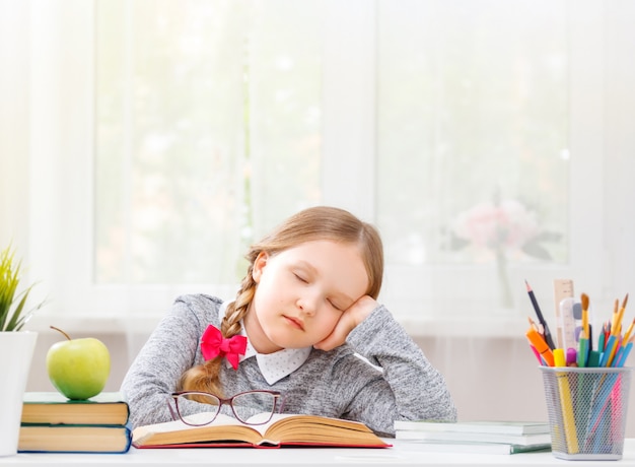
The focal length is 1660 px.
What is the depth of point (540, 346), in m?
1.93
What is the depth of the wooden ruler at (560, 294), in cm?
194.9
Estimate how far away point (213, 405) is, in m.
2.18
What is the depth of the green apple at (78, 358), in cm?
193.8
